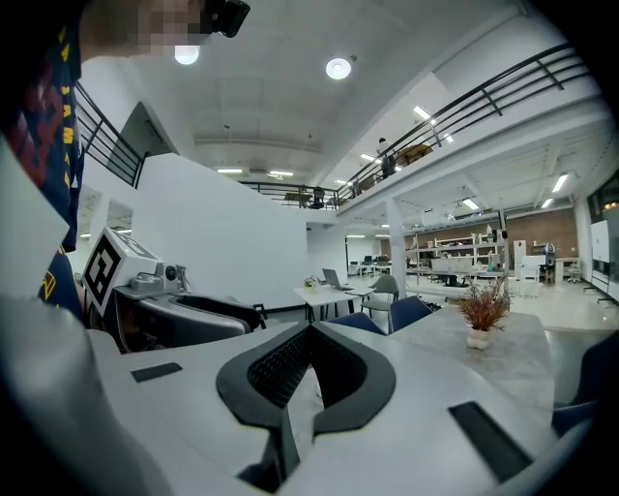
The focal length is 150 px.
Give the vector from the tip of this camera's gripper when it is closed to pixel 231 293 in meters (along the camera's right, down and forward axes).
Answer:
(-1.511, 0.792, 2.502)

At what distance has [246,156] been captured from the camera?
5.799 m

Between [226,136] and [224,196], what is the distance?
4300mm

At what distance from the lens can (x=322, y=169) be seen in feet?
21.026

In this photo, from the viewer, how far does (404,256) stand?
113.55 inches

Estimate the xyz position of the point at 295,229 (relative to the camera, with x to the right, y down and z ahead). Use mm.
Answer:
(-310, -465, 3257)

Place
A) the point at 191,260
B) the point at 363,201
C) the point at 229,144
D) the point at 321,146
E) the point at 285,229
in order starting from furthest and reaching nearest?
the point at 321,146 > the point at 229,144 > the point at 363,201 > the point at 285,229 > the point at 191,260

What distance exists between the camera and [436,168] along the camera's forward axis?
1886 mm

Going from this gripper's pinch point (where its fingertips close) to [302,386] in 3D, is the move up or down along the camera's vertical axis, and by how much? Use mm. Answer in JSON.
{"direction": "down", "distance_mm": 366}

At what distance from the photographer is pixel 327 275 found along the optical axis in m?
1.725

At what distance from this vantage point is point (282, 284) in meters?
3.084

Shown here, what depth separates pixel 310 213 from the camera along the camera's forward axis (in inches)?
194.85

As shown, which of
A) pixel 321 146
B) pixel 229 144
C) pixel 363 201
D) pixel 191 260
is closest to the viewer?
pixel 191 260

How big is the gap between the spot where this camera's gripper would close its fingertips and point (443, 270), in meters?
3.002

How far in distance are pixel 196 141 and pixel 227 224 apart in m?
5.109

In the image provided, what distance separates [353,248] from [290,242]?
18.251 ft

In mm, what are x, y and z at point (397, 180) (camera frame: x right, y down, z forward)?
(1896, -1478, 2679)

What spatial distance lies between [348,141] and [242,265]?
513.1cm

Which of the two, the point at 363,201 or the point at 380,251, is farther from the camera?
the point at 380,251

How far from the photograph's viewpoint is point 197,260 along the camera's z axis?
7.747 feet

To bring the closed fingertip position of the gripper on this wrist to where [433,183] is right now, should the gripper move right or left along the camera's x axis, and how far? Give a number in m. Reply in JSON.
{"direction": "right", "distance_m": 2.335}

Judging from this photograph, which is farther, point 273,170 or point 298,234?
point 273,170

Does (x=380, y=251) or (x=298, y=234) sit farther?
(x=380, y=251)

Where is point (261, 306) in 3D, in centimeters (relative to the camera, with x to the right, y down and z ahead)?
(-55.2, 65.8, 159.1)

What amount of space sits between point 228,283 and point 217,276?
258 millimetres

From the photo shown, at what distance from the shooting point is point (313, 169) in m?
7.213

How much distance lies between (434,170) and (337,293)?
8.914 ft
